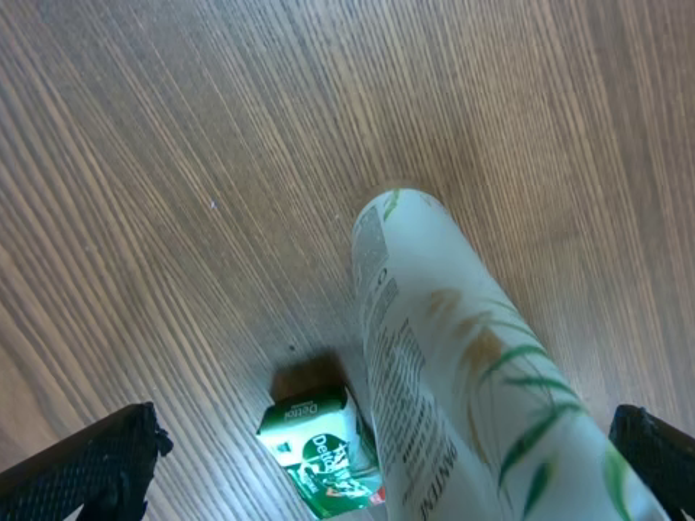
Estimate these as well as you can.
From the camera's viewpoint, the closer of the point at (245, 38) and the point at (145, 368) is the point at (245, 38).
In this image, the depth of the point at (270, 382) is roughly 297 mm.
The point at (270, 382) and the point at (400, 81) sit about 192 mm from each other.
